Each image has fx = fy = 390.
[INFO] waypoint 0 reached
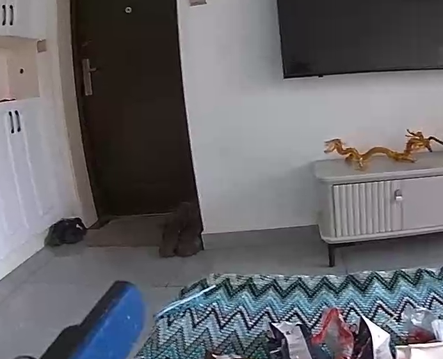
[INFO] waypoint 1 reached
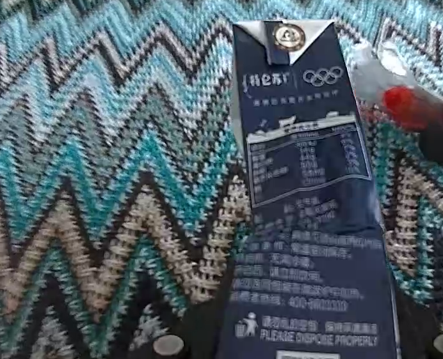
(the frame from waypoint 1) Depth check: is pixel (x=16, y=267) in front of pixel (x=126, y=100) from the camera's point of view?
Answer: yes
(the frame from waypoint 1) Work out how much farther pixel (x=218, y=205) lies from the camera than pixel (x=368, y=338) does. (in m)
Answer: approximately 0.10 m
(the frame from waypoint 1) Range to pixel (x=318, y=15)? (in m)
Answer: approximately 0.27 m
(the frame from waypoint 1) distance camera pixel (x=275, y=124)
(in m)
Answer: approximately 0.11 m
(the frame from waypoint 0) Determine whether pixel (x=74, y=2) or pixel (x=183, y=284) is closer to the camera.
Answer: pixel (x=183, y=284)
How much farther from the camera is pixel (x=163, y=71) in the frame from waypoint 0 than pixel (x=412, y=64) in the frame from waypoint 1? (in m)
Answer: 2.25 m
